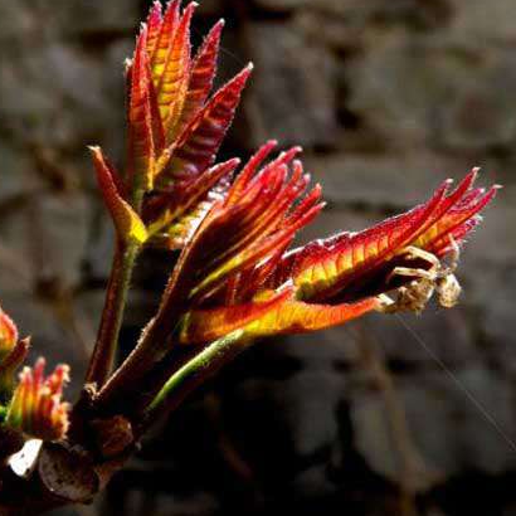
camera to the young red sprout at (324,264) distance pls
~16.4cm
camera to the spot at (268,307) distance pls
~15.7cm
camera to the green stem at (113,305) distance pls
~16.5cm
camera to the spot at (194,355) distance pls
~16.3cm
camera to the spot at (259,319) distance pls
~15.9cm
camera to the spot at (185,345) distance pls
~16.0cm
